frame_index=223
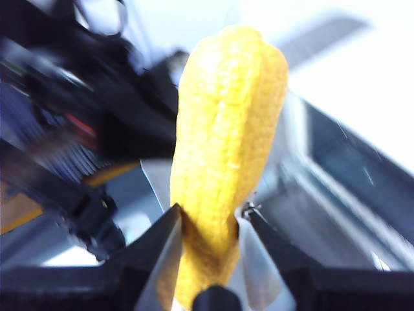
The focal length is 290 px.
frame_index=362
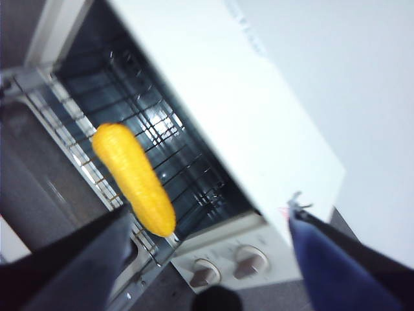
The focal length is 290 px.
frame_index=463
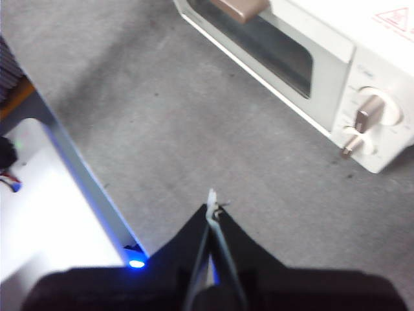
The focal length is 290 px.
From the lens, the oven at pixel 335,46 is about 20.7 cm away.
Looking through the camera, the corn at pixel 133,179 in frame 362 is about 29.9 cm away.
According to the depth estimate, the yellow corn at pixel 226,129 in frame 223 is 10.2 cm from the camera.
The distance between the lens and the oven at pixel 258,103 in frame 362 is 33.3 cm.
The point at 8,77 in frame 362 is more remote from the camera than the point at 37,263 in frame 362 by 24.3 cm.
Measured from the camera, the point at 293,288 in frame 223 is 6.9 cm away.
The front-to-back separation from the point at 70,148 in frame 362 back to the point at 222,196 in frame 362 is 8.8 cm.
